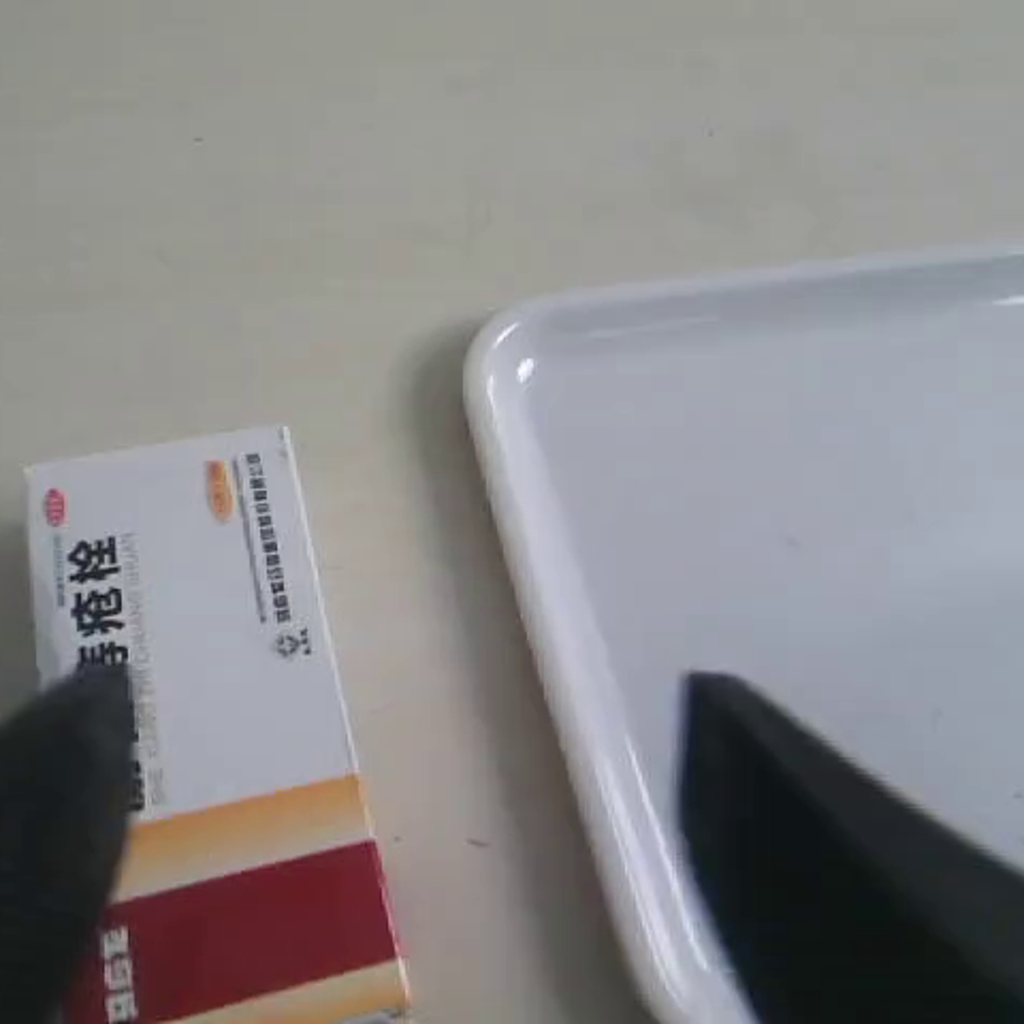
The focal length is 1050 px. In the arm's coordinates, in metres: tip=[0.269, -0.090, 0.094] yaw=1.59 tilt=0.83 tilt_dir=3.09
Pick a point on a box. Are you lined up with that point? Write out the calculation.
Box: at (171, 549)
Where the gripper would land, going straight down: (379, 843)
Offset right in the picture ≈ -0.045 m
Offset up in the picture ≈ 0.060 m
Picture right, in the arm's axes = (cos(yaw), sin(yaw)) = (cos(1.59), sin(1.59)) = (-0.019, 1.000)
Picture up, in the arm's axes = (-sin(yaw), cos(yaw)) = (-1.000, -0.019)
Move = offset right · picture right + offset up · picture up = -0.045 · (-0.019, 1.000) + 0.060 · (-1.000, -0.019) = (-0.059, -0.046) m
Goal = tip + move = (0.269, -0.090) + (-0.059, -0.046) = (0.210, -0.136) m
Distance to move = √((-0.059)² + (-0.046)²) = 0.075 m
Lined up (within 0.02 m)? 0.075 ≥ 0.02, so no
